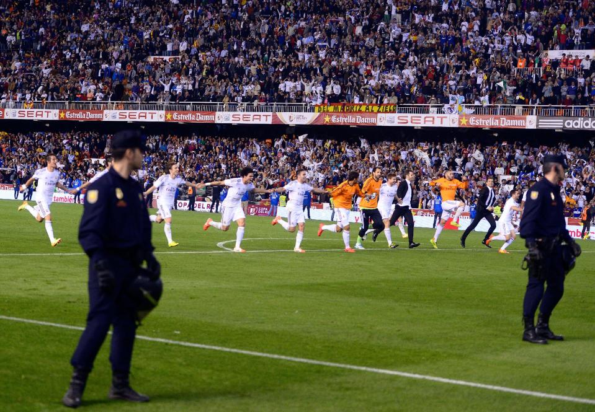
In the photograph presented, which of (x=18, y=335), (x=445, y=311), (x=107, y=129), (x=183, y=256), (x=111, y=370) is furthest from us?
(x=107, y=129)

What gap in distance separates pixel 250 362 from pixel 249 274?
323 inches

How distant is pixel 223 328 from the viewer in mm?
10484

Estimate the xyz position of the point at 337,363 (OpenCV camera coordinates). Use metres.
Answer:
(0.41, 1.60, 8.64)

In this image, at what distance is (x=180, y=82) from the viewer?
54375 mm

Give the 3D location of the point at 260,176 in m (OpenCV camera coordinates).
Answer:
(-2.11, -1.69, 48.53)

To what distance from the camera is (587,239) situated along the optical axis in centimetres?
3431

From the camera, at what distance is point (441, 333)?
35.2 ft

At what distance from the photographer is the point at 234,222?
122ft

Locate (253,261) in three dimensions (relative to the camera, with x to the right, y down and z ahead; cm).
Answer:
(-100, 126, 1950)

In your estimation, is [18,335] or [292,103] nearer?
[18,335]

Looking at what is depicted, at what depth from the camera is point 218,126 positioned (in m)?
56.7

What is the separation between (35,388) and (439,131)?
4331 centimetres

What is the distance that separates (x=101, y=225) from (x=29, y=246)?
1529cm

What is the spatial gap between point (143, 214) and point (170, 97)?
48.0 meters

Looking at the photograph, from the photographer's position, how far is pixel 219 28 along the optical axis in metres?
56.5

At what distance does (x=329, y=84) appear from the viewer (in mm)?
49125

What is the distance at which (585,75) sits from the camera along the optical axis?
4325 centimetres

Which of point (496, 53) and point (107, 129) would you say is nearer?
point (496, 53)

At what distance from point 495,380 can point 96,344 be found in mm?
3830

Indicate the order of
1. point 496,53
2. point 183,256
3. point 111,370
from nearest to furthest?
point 111,370 → point 183,256 → point 496,53

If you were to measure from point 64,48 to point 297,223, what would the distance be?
4277 cm

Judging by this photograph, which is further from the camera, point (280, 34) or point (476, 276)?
point (280, 34)
